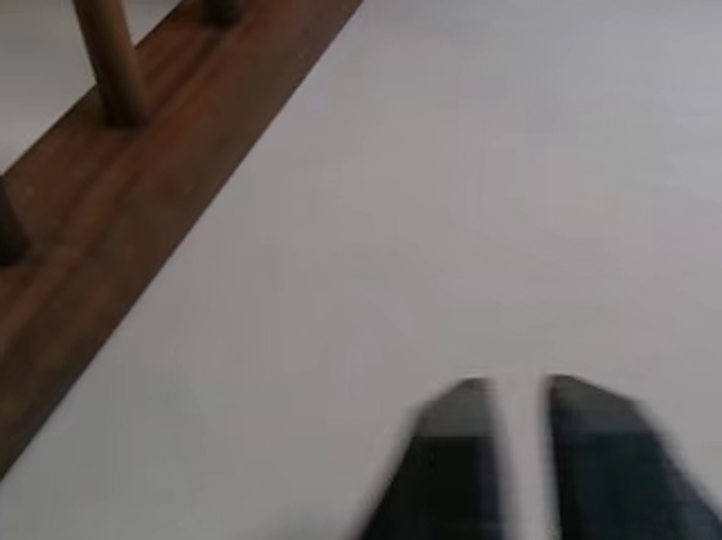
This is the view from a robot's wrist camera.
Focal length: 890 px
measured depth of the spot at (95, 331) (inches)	6.0
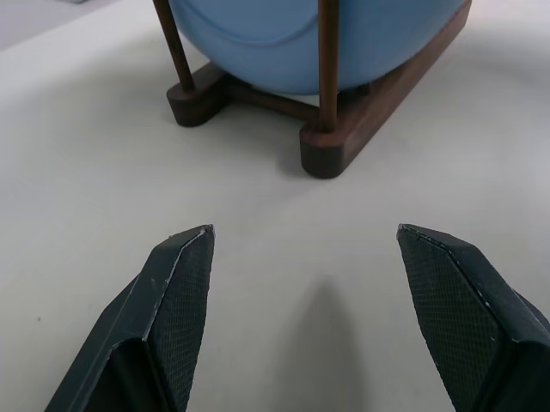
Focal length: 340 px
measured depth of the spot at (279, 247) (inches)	5.6
